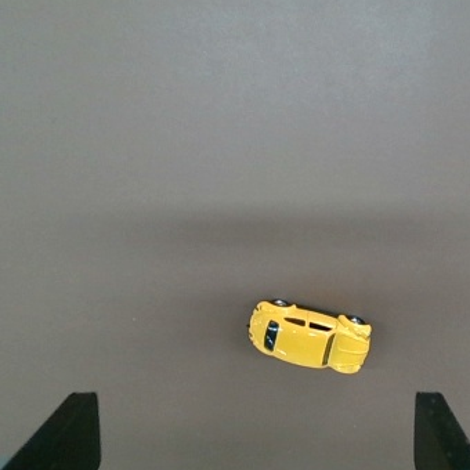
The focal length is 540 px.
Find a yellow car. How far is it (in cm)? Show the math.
Location: (295, 333)
Edges: (250, 323), (368, 349)
Size in the image = √((368 − 250)² + (349 − 323)²) = 121 px
True size ≈ 10.4 cm
Depth = focal length × true size ÷ size in the image = 540 × 10.4 ÷ 121 = 46.4 cm
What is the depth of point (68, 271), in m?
0.479
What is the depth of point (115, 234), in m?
0.472
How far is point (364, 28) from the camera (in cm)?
43.9
